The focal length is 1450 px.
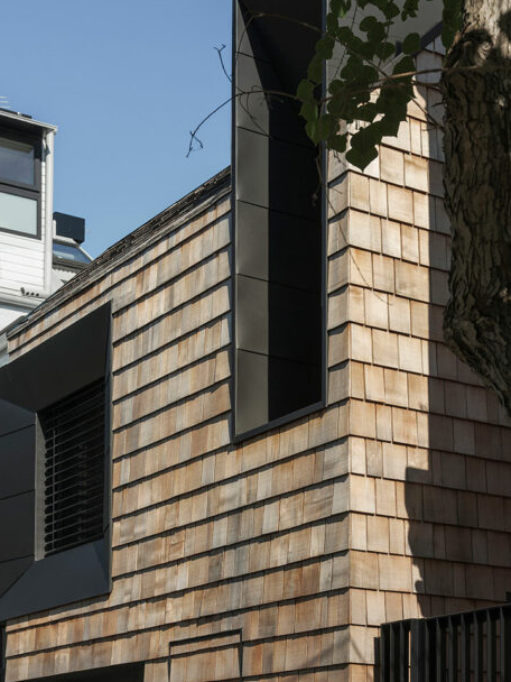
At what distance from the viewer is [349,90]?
5.34 metres

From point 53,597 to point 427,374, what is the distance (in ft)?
17.2

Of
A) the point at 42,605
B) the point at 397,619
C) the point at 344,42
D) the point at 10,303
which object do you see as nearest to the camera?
the point at 344,42

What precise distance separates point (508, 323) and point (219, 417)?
7.58m

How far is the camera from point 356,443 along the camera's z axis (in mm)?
10335

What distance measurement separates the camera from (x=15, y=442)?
16.0m

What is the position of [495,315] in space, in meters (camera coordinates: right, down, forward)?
(0.74, -0.08, 4.44)

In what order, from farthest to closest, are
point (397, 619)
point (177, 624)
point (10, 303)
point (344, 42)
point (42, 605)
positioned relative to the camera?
point (10, 303), point (42, 605), point (177, 624), point (397, 619), point (344, 42)

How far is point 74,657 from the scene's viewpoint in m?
13.8

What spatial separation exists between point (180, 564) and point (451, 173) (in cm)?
800

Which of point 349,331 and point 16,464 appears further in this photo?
point 16,464

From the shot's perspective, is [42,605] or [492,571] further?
[42,605]

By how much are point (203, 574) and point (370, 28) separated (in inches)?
270

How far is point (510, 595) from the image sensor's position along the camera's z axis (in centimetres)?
1099

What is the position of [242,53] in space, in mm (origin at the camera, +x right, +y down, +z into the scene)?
(-105, -2344, 12009)

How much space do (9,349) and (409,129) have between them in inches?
251

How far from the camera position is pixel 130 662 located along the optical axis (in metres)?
12.8

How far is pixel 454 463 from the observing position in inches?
428

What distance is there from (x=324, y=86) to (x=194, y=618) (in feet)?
14.4

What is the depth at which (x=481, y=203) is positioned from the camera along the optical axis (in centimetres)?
455

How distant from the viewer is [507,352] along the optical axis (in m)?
4.36

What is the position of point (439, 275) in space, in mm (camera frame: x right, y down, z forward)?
(1441, -510, 11346)

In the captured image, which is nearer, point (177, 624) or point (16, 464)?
point (177, 624)
